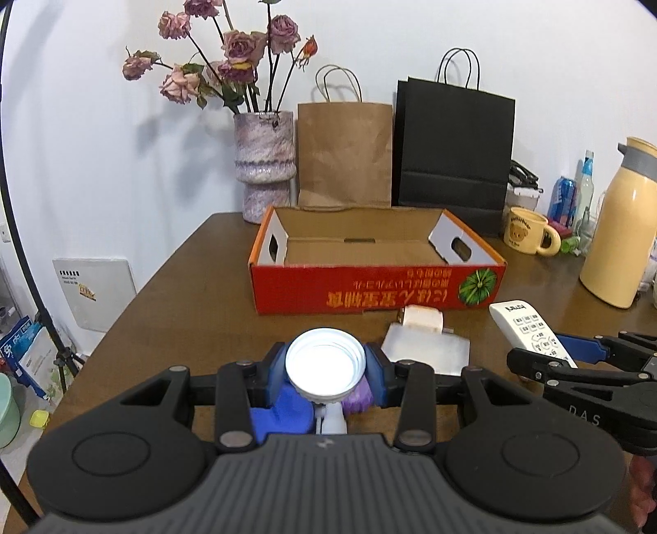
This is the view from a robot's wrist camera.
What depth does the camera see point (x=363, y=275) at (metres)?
0.345 m

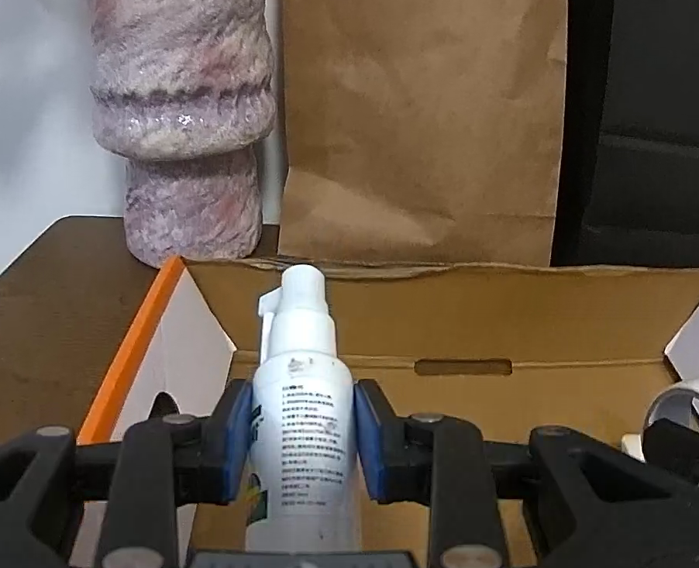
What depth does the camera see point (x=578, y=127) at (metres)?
0.369 m

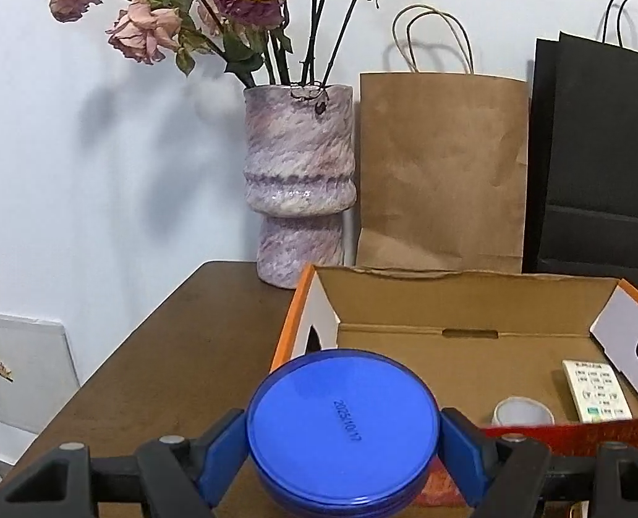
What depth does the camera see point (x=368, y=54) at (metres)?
0.551 m

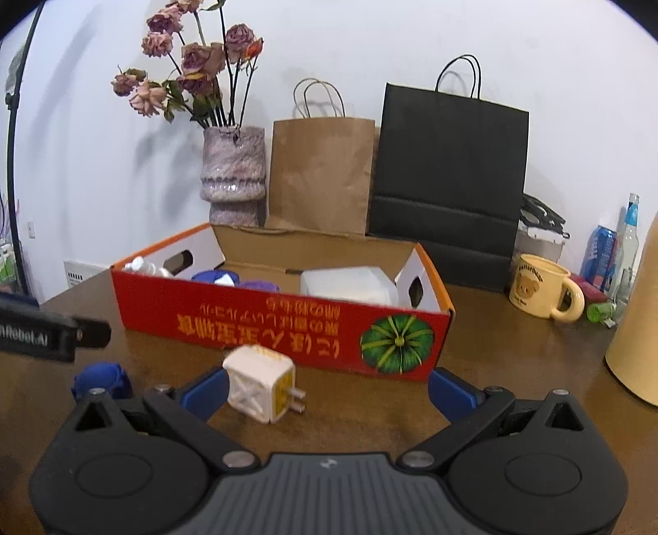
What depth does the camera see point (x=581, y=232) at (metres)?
0.493 m

